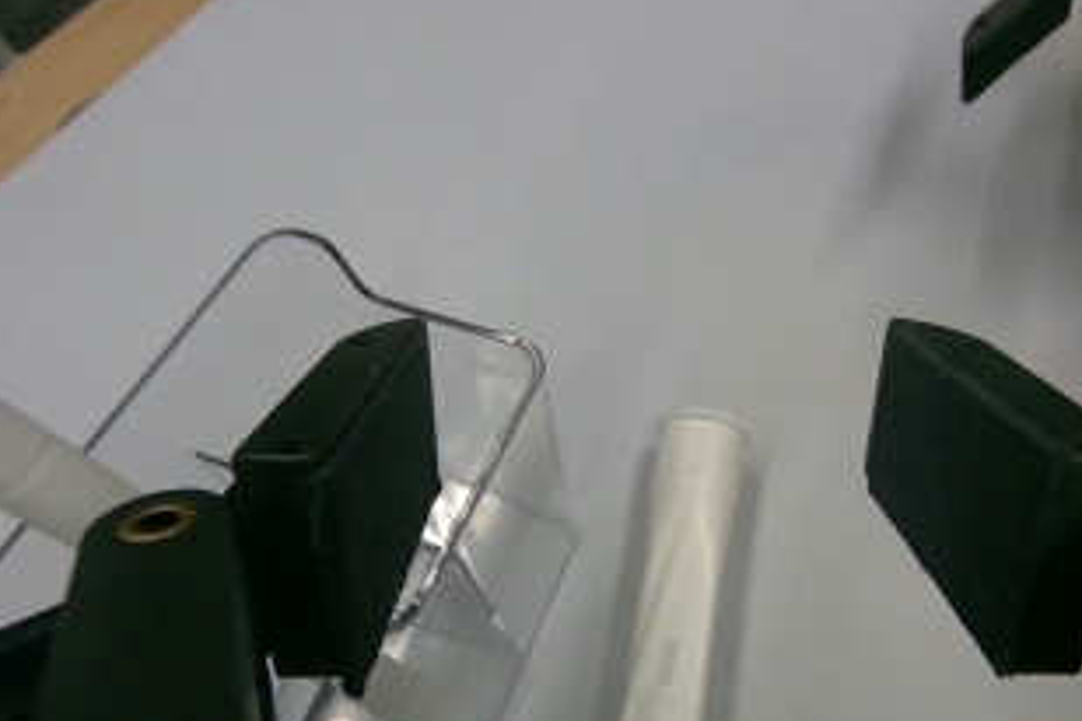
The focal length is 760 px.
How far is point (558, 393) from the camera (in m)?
0.249
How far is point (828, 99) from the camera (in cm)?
31.0
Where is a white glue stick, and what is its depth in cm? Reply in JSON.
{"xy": [702, 439], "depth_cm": 20.7}
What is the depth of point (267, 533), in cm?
7.4
